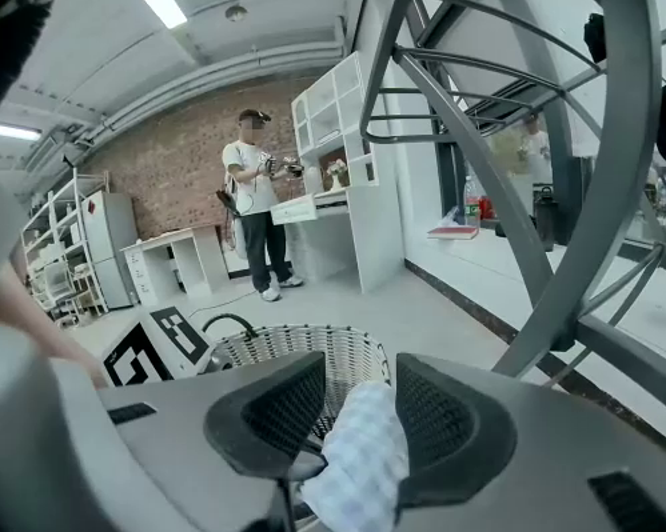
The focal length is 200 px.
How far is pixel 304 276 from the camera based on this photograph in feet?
6.496

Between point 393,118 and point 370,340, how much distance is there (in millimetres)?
495

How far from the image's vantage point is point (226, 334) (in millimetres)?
1222

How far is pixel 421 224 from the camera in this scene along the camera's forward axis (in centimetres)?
137.8

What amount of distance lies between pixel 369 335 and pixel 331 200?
99.0 centimetres

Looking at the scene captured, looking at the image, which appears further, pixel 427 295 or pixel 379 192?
pixel 379 192

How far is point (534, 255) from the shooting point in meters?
0.095

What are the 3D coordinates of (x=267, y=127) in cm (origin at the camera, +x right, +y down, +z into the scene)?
(-83.9, -166.4, 212.6)

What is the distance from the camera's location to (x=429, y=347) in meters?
0.784

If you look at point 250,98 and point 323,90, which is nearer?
point 323,90

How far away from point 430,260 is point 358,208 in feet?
1.949

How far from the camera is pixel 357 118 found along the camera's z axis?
1440 millimetres

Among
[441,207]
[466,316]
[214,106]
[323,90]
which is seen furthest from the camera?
[214,106]

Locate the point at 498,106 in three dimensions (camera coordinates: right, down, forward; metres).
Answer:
(0.787, -0.780, 0.613)

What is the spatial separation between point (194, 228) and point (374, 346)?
2.249 metres

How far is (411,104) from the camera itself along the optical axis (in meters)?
1.139

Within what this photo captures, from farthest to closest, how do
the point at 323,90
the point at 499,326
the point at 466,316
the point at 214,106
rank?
the point at 214,106 > the point at 323,90 > the point at 466,316 > the point at 499,326

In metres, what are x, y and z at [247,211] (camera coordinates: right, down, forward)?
(-0.686, -0.425, 1.538)

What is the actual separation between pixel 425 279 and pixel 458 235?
21.27 inches

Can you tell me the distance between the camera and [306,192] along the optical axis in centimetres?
217.2

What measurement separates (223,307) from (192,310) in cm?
37.8

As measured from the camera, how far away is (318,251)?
1.841 meters

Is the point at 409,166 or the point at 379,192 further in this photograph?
the point at 379,192
